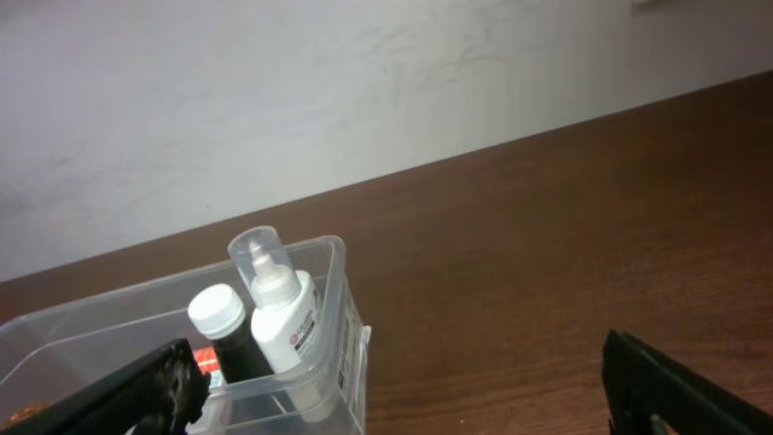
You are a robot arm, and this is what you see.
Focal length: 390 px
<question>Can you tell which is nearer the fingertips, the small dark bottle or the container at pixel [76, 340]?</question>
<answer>The small dark bottle.</answer>
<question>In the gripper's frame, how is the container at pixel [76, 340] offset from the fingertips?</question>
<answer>29.2 cm to the left, then 18.9 cm down, then 21.2 cm forward.</answer>
